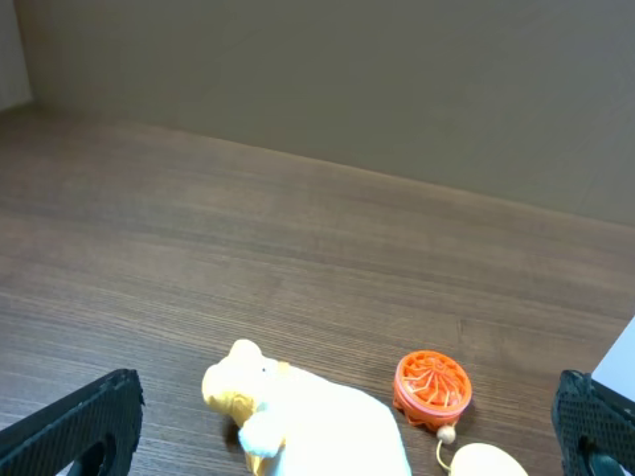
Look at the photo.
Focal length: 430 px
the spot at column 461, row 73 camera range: 21 in
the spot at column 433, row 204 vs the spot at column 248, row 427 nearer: The spot at column 248, row 427
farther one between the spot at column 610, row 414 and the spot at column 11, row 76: The spot at column 11, row 76
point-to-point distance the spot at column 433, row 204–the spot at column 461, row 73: 7 in
